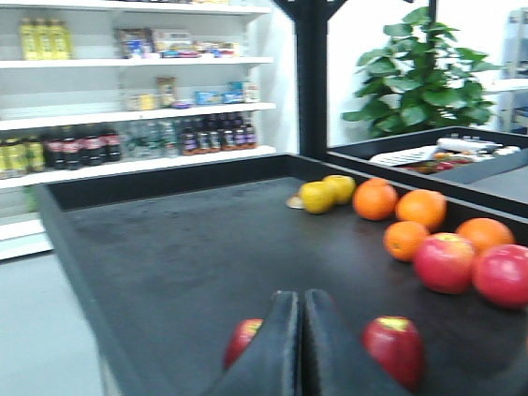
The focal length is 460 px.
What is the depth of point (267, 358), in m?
0.084
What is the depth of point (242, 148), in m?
3.067
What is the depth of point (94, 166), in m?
2.670
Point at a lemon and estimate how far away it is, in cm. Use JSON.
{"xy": [316, 196], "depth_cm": 106.5}
